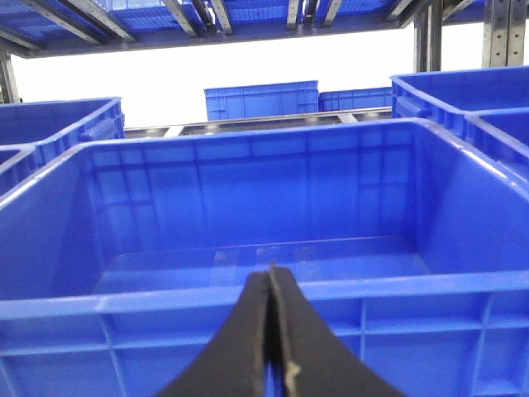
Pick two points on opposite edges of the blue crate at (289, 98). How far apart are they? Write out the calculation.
Real size ≈ 42.6 cm
Opposite edges: (207, 104), (317, 96)
Size in the image = √((317 - 207)² + (104 - 96)²) = 110 px
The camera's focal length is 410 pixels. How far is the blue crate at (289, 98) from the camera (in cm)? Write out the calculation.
Depth = focal length × real size / size in the image = 410 × 42.6 / 110 = 158.8 cm
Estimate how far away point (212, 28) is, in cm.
211.9
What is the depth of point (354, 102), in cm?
192.0
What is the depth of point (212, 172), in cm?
51.7
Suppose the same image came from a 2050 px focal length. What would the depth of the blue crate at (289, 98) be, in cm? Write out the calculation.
Depth = focal length × real size / size in the image = 2050 × 42.6 / 110 = 793.9 cm
